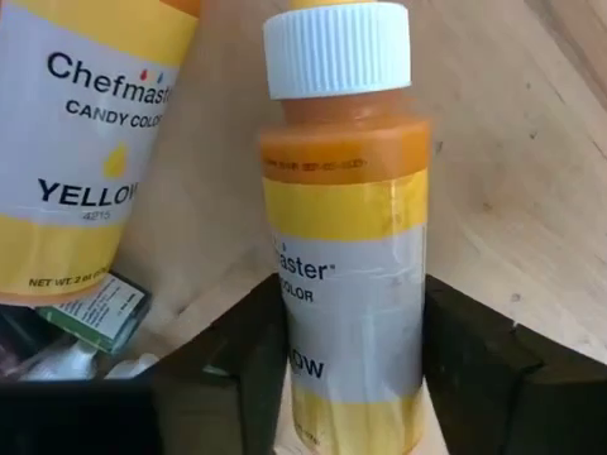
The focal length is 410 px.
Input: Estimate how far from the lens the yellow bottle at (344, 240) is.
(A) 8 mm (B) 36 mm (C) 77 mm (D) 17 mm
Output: C
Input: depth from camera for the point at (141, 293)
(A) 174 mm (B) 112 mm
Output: B
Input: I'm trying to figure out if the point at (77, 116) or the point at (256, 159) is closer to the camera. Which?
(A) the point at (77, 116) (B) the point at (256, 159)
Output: A
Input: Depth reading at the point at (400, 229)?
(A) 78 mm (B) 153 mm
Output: A
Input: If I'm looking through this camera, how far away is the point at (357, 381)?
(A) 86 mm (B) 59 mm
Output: A
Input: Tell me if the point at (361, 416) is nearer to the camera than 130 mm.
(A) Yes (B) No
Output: A
